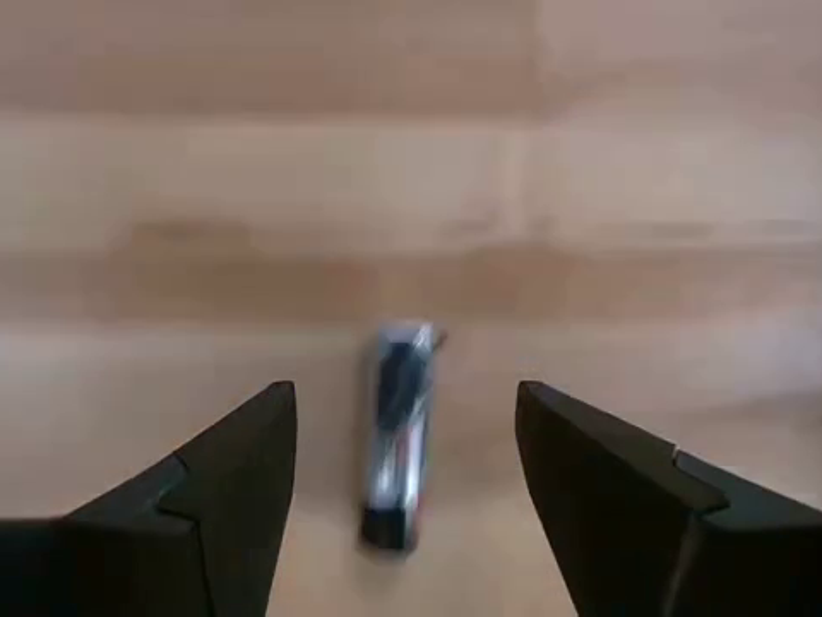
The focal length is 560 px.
In this image, the depth of the lone battery is roughly 12 centimetres.
End to end, the lone battery spans about 5 centimetres.
